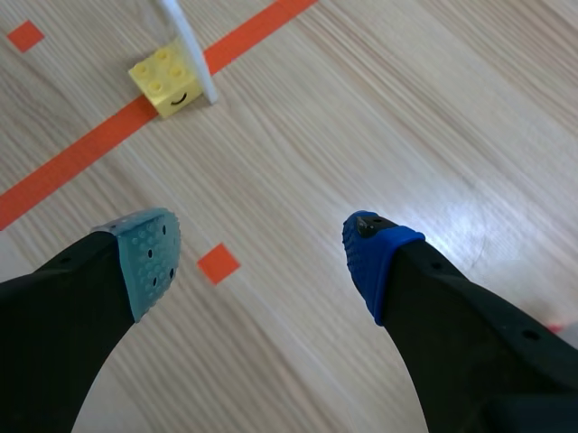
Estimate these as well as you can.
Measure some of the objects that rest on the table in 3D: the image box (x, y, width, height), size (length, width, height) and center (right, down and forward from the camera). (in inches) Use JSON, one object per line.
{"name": "yellow toy block", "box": [128, 41, 74, 76], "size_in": [1.4, 1.4, 0.9], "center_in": [-3.1, -3.5, 9.2]}

